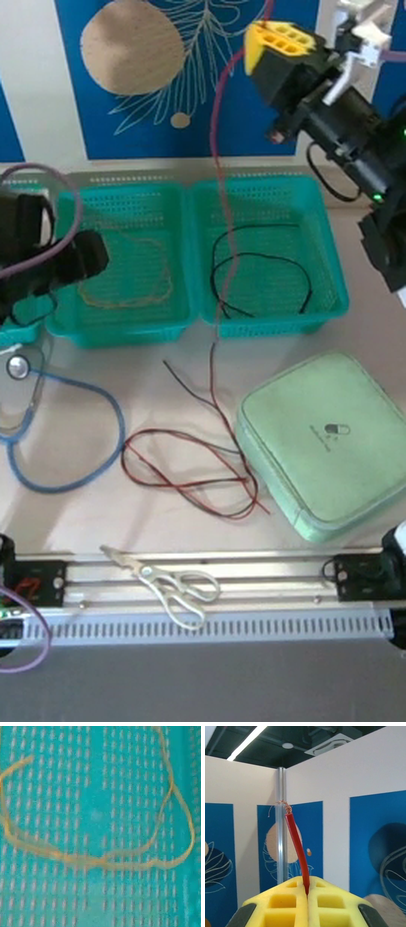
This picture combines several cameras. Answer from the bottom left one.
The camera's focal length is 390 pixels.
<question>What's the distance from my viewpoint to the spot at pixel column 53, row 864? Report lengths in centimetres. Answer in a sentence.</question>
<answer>Its depth is about 35.4 cm.</answer>
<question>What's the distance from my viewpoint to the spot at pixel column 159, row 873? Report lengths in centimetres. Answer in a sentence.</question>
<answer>Its depth is about 37.6 cm.</answer>
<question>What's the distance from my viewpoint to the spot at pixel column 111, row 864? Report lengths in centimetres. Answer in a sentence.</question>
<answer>Its depth is about 36.3 cm.</answer>
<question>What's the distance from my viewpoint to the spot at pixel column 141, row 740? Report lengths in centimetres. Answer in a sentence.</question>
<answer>Its depth is about 41.9 cm.</answer>
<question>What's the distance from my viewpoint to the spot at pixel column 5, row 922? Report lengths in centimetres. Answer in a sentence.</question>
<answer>Its depth is about 33.0 cm.</answer>
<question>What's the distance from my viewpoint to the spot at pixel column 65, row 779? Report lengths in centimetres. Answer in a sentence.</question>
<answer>Its depth is about 38.2 cm.</answer>
